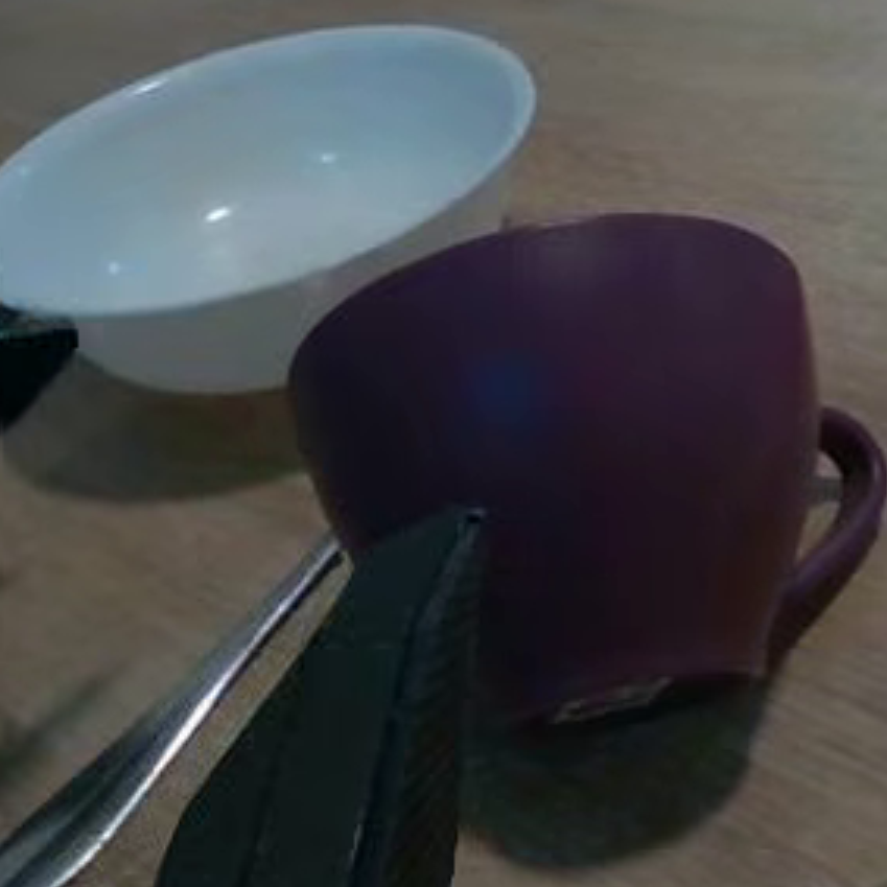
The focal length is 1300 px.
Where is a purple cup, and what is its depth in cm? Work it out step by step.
Pixel: (678, 506)
Edges: (488, 236), (696, 682)
Apparent span = √((696 − 488)² + (682 − 236)²) = 492 px
Real span ≈ 7.2 cm
Distance = focal length × real span / apparent span = 1300 × 7.2 / 492 = 19.0 cm
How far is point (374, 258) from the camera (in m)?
0.271
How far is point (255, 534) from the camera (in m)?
0.283
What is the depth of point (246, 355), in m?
0.286
